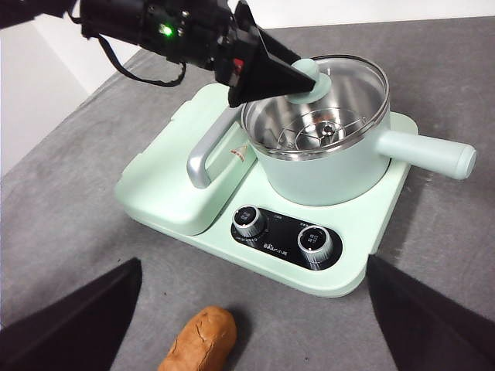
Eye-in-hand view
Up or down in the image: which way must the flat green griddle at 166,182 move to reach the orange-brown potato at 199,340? Down
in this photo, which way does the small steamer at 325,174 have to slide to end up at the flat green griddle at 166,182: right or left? Left
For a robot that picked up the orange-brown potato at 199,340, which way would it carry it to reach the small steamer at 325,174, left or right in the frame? Right
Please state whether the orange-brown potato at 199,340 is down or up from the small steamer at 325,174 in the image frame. Down
